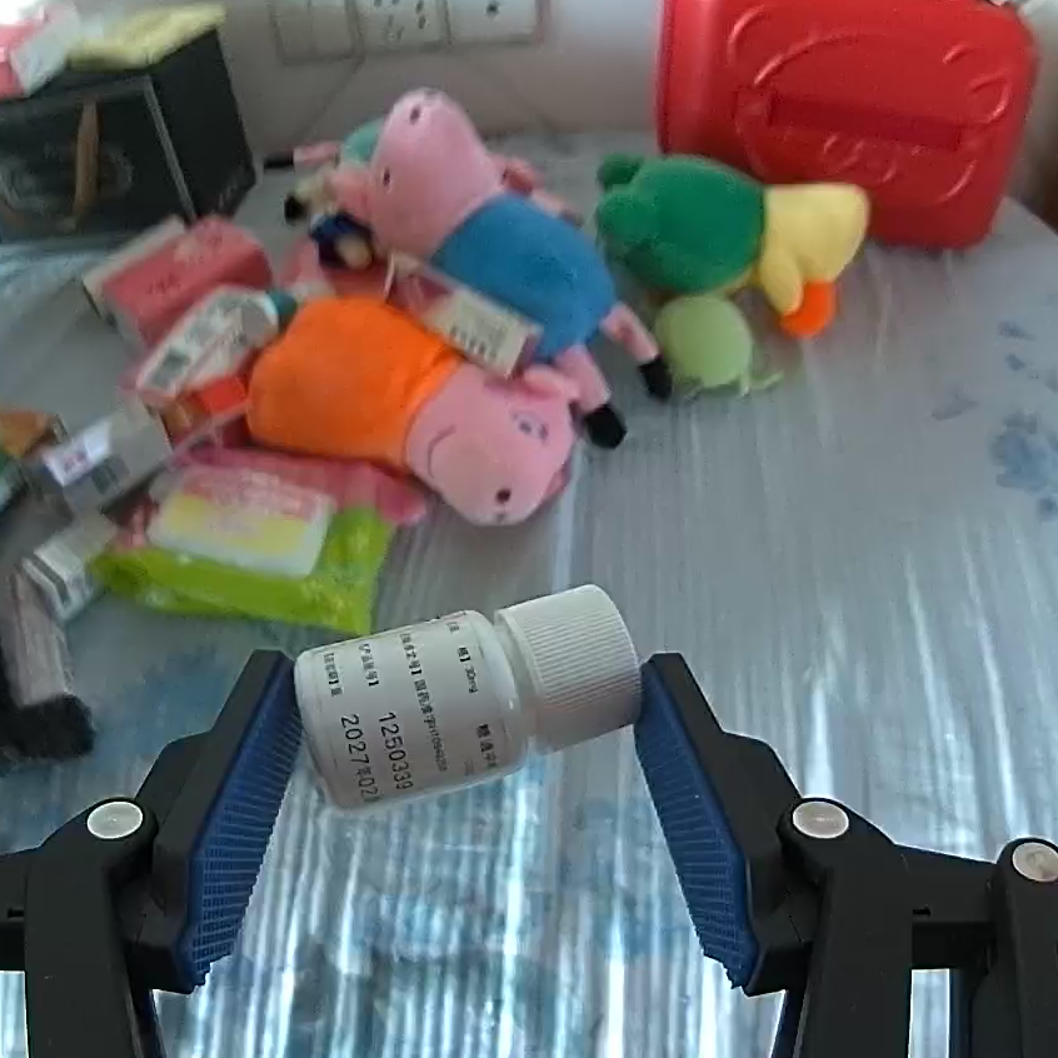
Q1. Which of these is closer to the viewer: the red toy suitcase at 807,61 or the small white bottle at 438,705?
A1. small white bottle

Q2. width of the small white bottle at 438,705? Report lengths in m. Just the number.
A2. 0.025

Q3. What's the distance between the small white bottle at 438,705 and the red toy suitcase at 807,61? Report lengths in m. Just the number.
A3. 0.516

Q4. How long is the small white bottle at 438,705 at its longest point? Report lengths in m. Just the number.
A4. 0.050

